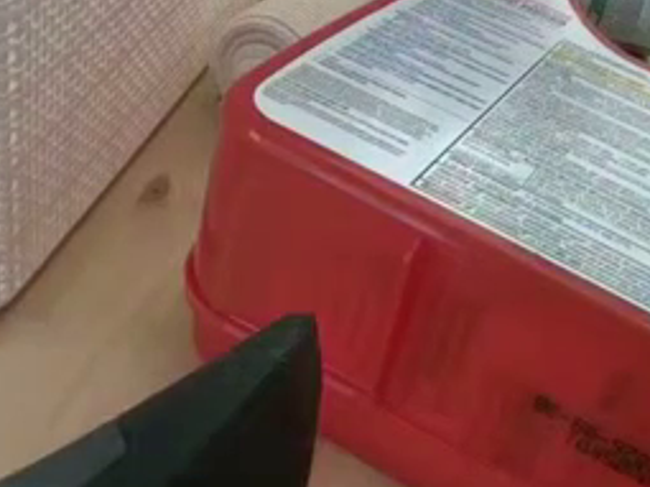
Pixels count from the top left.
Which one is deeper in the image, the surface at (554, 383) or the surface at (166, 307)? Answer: The surface at (166, 307)
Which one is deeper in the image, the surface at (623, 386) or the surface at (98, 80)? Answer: The surface at (98, 80)
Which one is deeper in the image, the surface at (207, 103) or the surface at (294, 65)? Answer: The surface at (207, 103)
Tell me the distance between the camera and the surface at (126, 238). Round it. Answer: 11 in
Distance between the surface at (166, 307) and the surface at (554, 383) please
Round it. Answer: 5 in
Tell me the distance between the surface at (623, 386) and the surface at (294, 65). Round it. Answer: 4 in
